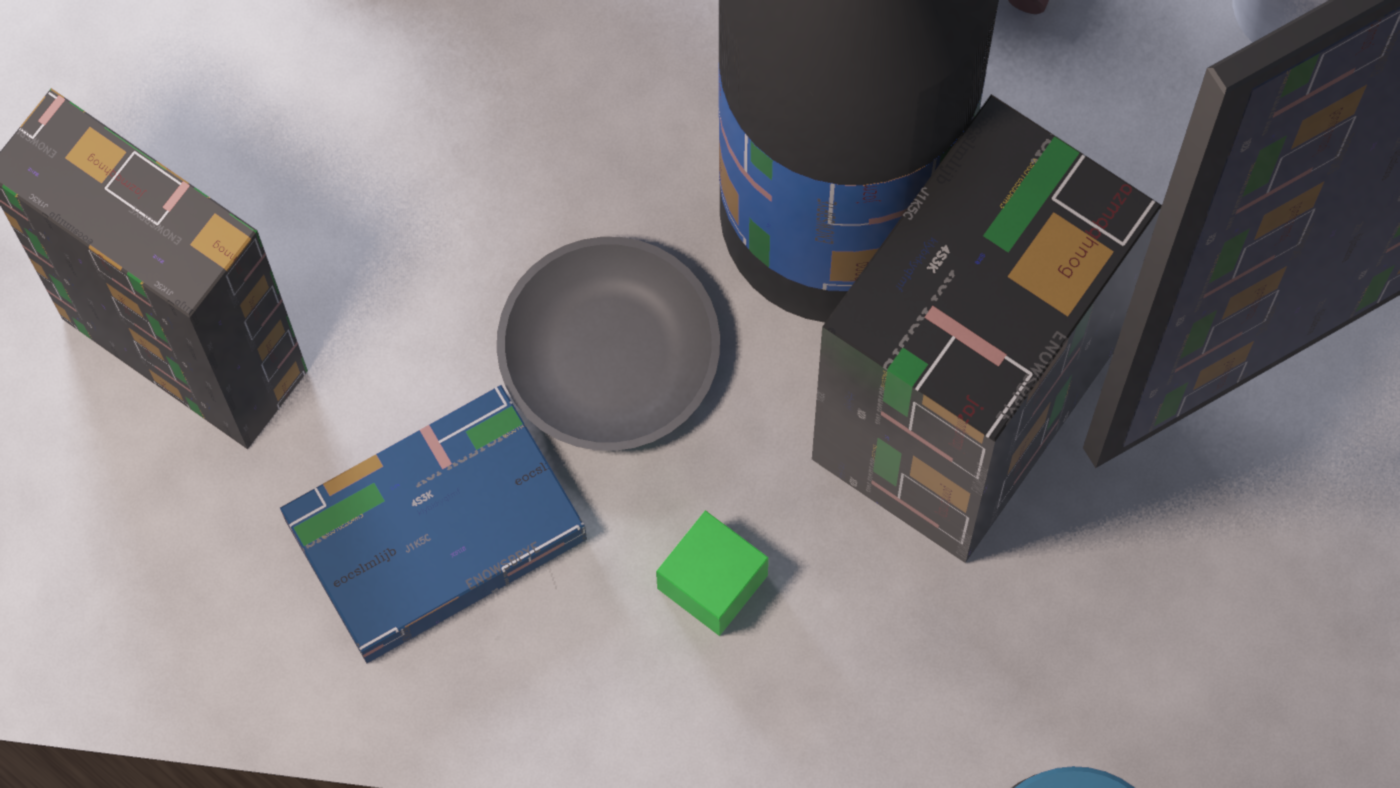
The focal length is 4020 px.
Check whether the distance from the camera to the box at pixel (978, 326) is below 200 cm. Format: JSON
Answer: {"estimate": true}
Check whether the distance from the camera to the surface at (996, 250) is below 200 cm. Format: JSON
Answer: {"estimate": true}
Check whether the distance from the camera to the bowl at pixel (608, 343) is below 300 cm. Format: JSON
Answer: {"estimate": true}
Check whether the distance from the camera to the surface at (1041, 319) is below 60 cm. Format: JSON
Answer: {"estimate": false}
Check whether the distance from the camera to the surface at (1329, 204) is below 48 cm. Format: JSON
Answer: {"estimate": false}
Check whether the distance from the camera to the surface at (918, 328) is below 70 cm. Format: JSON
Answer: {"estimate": false}
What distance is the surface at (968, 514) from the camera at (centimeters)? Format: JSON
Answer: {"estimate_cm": 137}
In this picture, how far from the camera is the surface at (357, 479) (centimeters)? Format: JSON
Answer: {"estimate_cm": 142}
